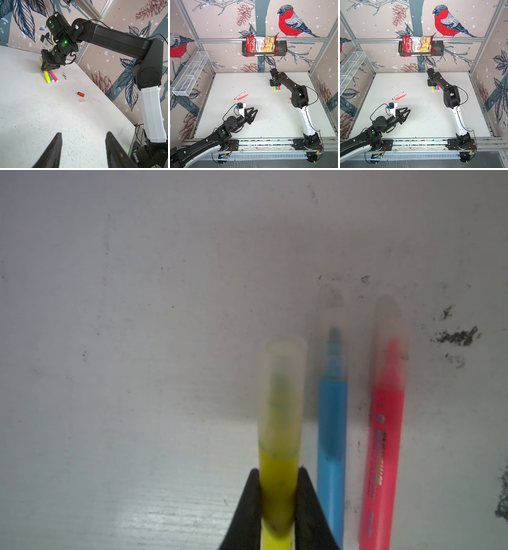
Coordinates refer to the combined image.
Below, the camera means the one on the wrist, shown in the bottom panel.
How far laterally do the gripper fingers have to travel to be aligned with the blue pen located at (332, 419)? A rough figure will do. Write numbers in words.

Thirty millimetres right.

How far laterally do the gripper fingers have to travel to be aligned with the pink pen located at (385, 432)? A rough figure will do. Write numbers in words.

Fifty-eight millimetres right.

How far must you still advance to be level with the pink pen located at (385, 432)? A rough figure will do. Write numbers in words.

Twenty-two millimetres.

